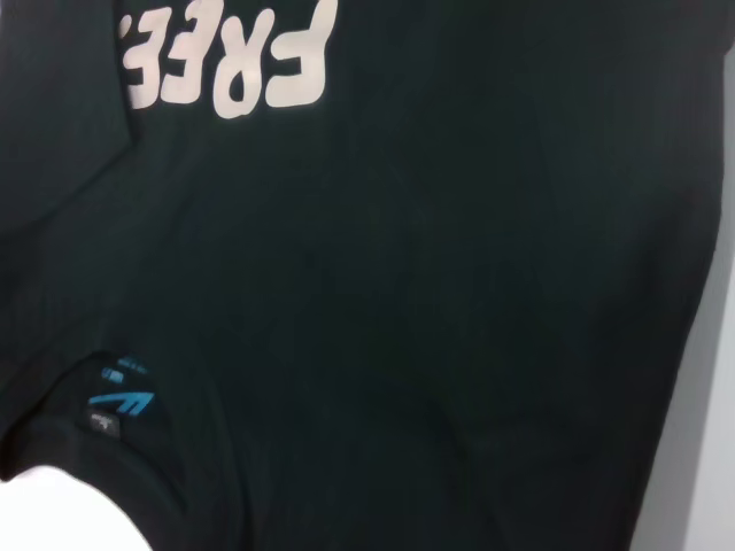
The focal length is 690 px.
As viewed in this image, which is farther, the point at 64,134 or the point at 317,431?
the point at 64,134

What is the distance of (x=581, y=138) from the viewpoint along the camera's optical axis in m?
0.21

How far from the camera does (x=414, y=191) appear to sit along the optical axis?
0.808ft

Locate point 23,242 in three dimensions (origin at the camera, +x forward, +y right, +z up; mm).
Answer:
(404, -202, 20)

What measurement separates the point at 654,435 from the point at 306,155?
167 millimetres

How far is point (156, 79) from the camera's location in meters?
0.35

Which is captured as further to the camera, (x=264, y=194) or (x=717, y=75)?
(x=264, y=194)

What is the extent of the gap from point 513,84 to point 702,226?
7.7cm

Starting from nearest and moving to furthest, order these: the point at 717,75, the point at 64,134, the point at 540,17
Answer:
the point at 717,75 < the point at 540,17 < the point at 64,134

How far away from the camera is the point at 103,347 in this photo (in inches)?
13.33

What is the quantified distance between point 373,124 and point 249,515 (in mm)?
154

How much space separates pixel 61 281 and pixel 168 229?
0.288 ft

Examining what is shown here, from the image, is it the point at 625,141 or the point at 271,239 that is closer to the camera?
the point at 625,141

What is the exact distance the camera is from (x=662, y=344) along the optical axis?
0.19m

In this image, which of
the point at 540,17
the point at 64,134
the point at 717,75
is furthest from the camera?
the point at 64,134

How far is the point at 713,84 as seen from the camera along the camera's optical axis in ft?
0.63

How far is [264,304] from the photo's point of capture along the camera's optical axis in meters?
0.28

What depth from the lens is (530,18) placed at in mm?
230

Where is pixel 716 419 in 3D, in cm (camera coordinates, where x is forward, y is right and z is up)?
(18.0, 8.7, -3.7)

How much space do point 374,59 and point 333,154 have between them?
0.04 metres

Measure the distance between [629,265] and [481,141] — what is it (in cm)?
6.6

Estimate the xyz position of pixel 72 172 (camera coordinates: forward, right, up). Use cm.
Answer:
(38.6, -16.6, 5.7)

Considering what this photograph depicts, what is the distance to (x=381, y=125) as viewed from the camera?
261mm
